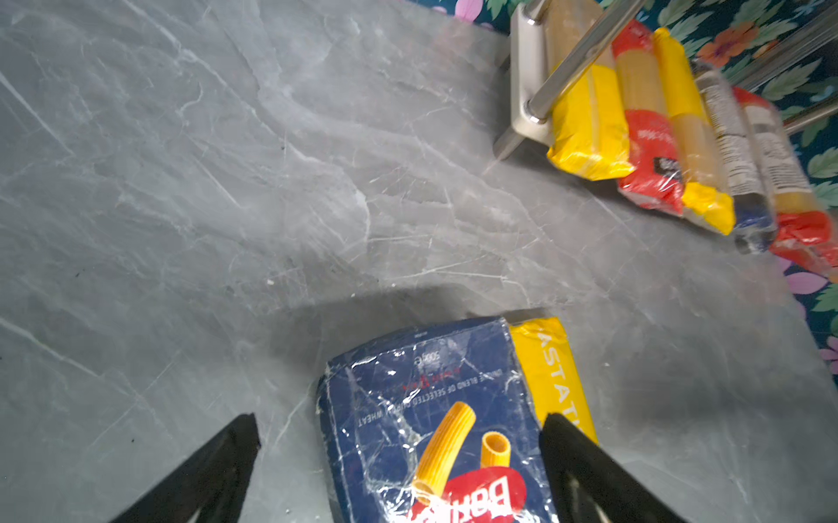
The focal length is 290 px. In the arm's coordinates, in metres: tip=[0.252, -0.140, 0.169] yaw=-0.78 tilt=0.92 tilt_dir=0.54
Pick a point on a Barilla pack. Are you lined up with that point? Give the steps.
Barilla pack: at (437, 400)
Spot straight below the gripper: (357, 414)
Offset right in the picture: about 0.052 m
Offset up in the picture: about 0.008 m
Picture right, in the arm's axes = (cos(yaw), sin(yaw)) = (cos(-0.78), sin(-0.78)) = (0.711, -0.703)
Picture up, in the arm's axes = (-sin(yaw), cos(yaw)) = (0.703, 0.711)
Move = offset right * picture right + offset up * picture up = 0.052 * (0.711, -0.703) + 0.008 * (0.703, 0.711) = (0.043, -0.031) m
Target = tip + move = (0.252, -0.140) + (0.043, -0.031) = (0.295, -0.171) m
Length of the move = sqrt(0.043^2 + (-0.031)^2) = 0.053 m
Lined up (within 0.02 m)? 0.053 >= 0.02, so no
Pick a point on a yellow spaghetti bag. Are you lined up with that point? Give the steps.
Yellow spaghetti bag: at (708, 202)
Spot straight below the gripper: (357, 414)
Offset right in the picture: about 0.365 m
Offset up in the picture: about 0.193 m
Picture right, in the arm's axes = (cos(yaw), sin(yaw)) = (cos(-0.78), sin(-0.78)) = (0.711, -0.703)
Picture up, in the arm's axes = (-sin(yaw), cos(yaw)) = (0.703, 0.711)
Move = offset right * picture right + offset up * picture up = 0.365 * (0.711, -0.703) + 0.193 * (0.703, 0.711) = (0.395, -0.119) m
Target = tip + move = (0.252, -0.140) + (0.395, -0.119) = (0.647, -0.259) m
Length of the move = sqrt(0.395^2 + (-0.119)^2) = 0.413 m
Lined up (within 0.02 m)? 0.413 >= 0.02, so no
